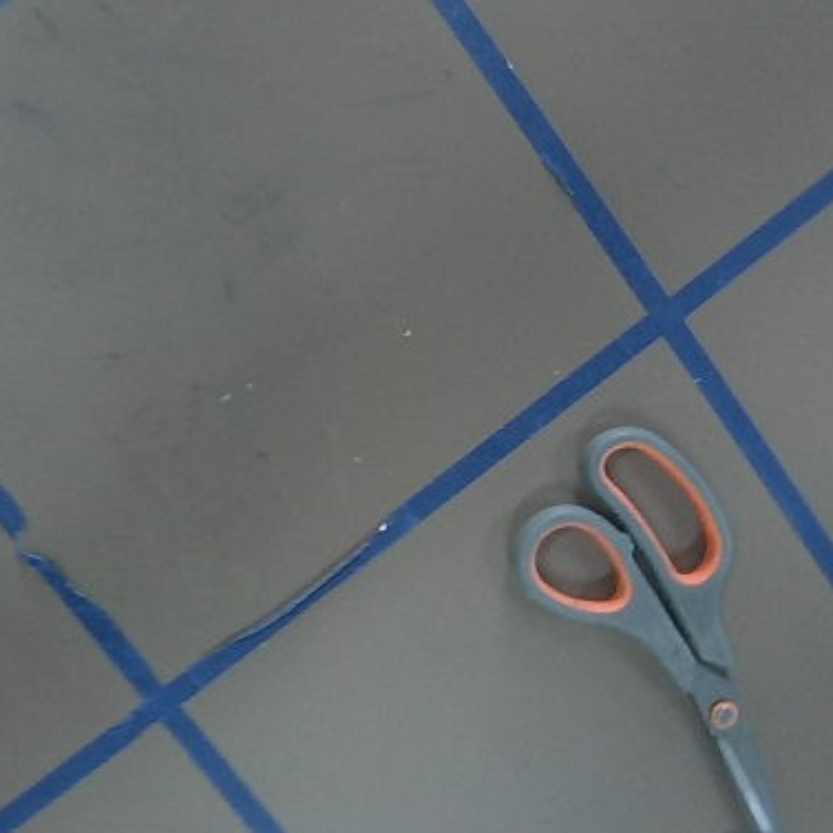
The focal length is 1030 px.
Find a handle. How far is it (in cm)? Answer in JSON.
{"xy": [692, 591], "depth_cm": 39.4}
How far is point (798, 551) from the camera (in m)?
0.403
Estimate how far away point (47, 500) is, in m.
0.380
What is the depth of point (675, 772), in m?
0.412
